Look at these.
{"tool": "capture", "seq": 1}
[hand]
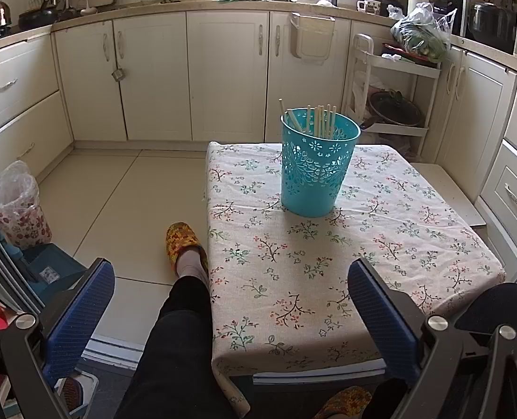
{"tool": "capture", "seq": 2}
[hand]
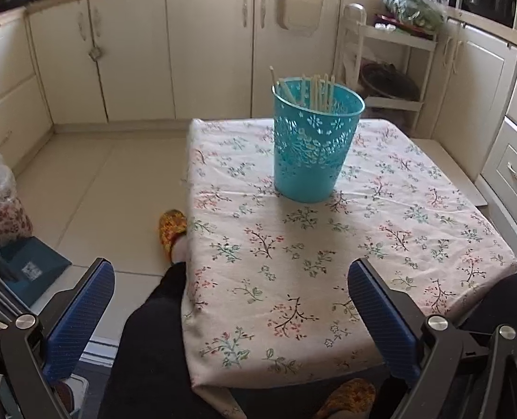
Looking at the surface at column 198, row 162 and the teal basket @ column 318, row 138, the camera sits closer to the teal basket @ column 318, row 138.
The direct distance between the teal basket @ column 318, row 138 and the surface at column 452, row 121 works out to 89.3 centimetres.
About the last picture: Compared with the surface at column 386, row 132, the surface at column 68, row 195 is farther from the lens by 37.5 centimetres.
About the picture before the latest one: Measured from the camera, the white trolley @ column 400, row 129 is 112.1 centimetres away.
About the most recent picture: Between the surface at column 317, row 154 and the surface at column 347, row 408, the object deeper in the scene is the surface at column 347, row 408.
